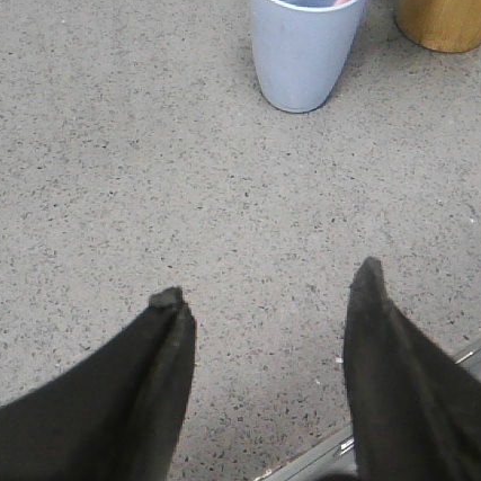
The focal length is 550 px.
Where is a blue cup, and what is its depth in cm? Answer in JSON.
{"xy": [301, 34], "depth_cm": 34.1}
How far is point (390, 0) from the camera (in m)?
0.50
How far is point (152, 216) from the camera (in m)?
0.36
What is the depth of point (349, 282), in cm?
34.7
